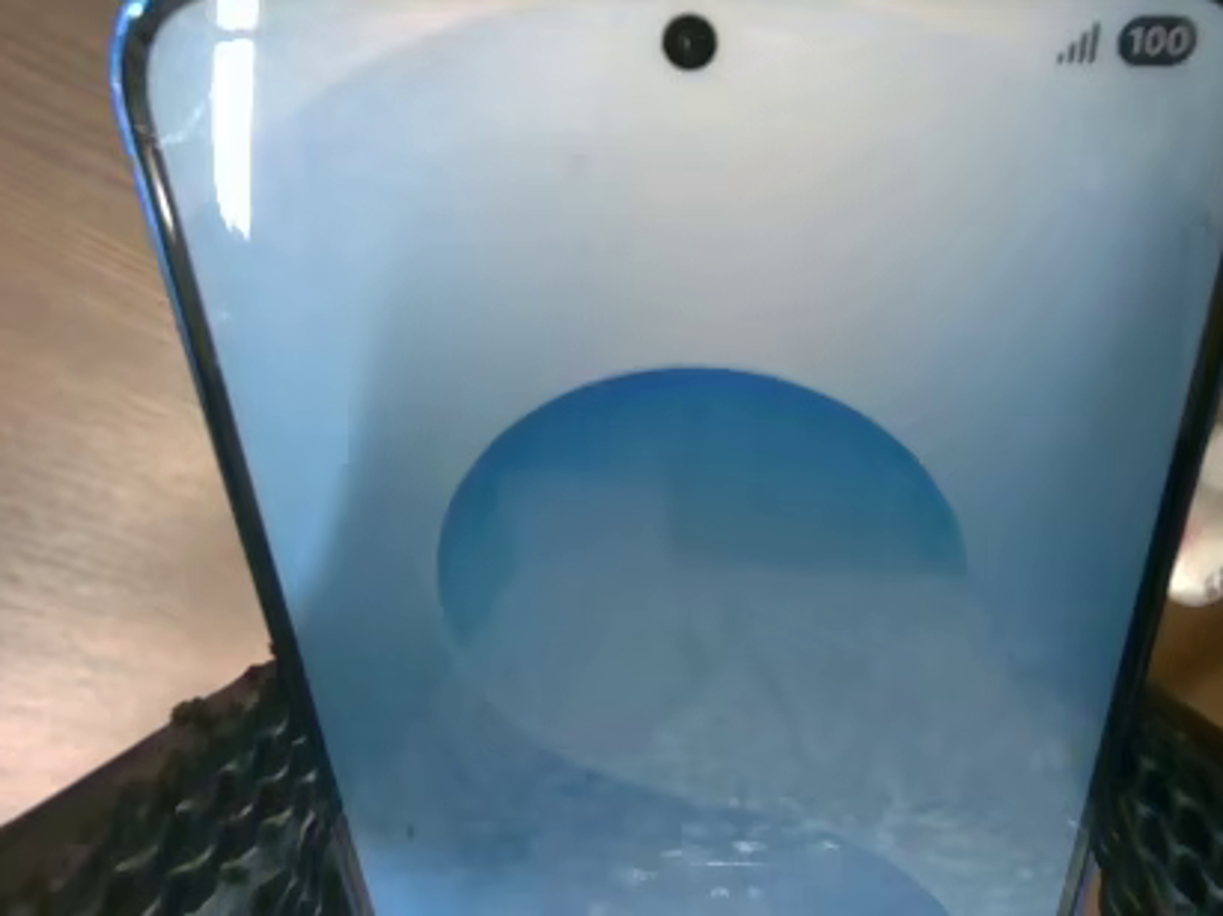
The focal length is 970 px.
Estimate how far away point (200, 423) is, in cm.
29.3
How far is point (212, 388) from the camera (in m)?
0.071
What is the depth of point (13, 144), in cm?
22.0
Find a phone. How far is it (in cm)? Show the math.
Pixel: (706, 260)
Edges: (212, 434), (1203, 434)
Size in pixels = 1203 − 212 = 991 px
Real size ≈ 7.4 cm
Distance = focal length × real size / size in pixels = 970 × 7.4 / 991 = 7.2 cm
